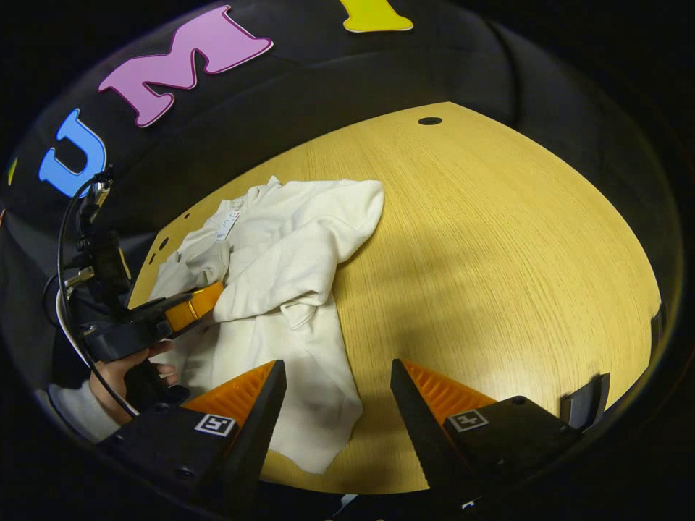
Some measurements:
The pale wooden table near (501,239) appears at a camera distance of 0.213 m.
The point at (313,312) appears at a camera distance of 0.218 m.
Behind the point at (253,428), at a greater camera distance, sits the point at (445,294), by 0.141 m.
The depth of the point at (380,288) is 0.235 m.
